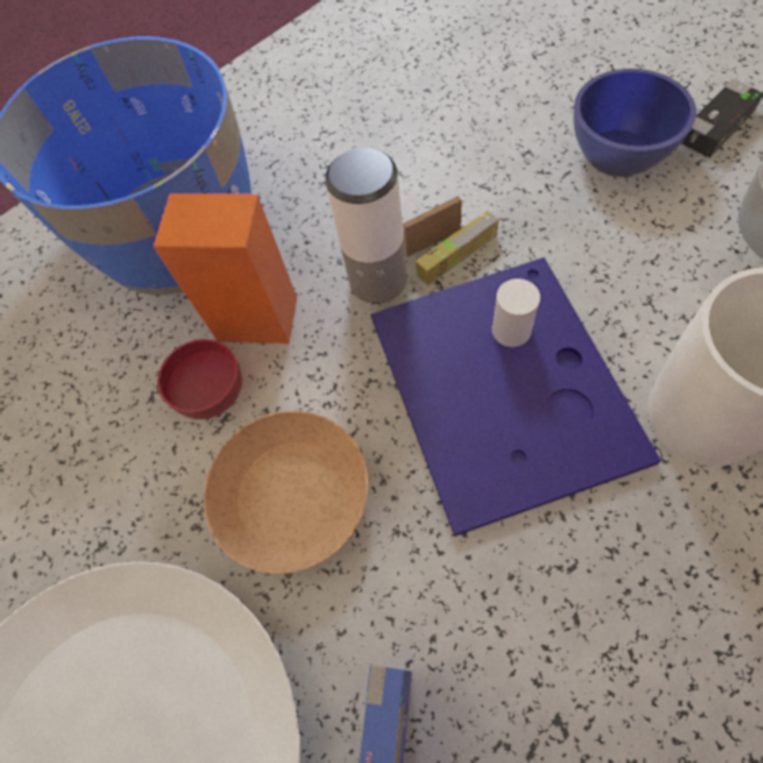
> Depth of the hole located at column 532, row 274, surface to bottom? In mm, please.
4
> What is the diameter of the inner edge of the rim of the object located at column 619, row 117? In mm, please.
95
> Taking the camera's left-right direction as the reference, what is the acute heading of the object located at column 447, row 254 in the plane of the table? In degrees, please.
38
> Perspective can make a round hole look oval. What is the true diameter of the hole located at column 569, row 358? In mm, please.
21
